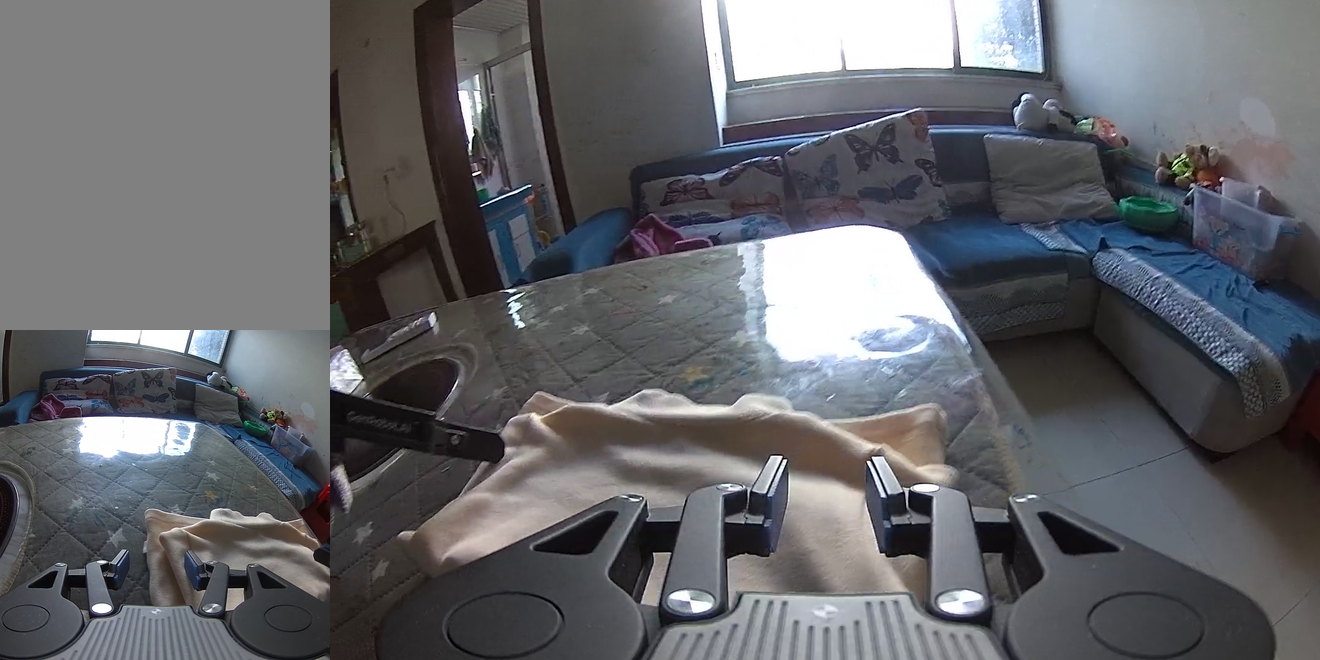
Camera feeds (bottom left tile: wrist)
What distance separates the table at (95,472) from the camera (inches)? About 10.9 in.
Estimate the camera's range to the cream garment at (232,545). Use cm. About 19.7 cm.
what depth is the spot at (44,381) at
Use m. About 1.210 m.
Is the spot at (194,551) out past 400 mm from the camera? No.
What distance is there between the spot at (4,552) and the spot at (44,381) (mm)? About 1778 mm.
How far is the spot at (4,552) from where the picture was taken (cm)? About 14.7 cm.
